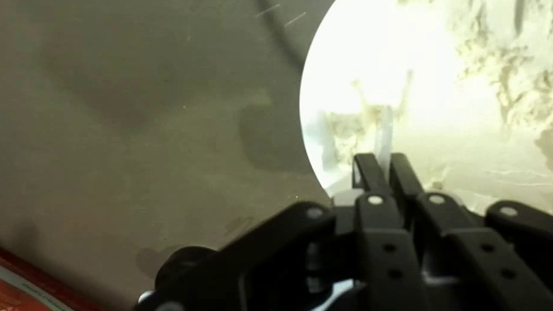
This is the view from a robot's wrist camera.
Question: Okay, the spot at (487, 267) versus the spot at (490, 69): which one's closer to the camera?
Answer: spot at (487, 267)

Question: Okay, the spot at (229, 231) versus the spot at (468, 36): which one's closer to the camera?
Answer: spot at (468, 36)

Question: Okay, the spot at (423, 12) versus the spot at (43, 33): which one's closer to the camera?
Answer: spot at (423, 12)

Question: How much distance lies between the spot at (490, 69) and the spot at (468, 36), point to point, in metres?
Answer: 0.015

